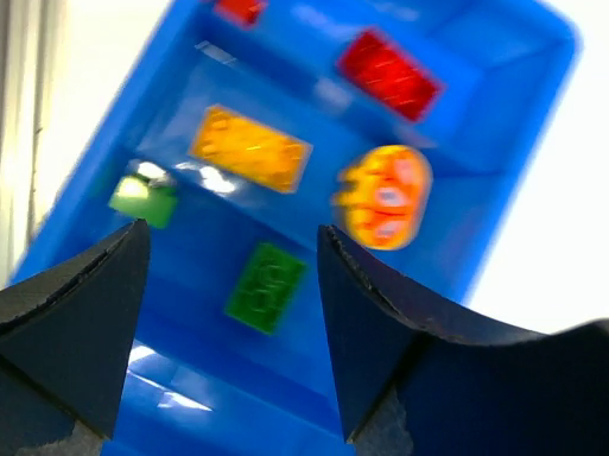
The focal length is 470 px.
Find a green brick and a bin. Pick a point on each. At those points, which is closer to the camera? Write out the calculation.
Green brick: pixel (266, 286), depth ≈ 27.6 cm
Bin: pixel (519, 144), depth ≈ 24.3 cm
Comparison: 24.3 < 27.6
Answer: bin
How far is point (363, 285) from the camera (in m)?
0.093
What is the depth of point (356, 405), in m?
0.093
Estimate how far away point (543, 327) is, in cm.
33.4
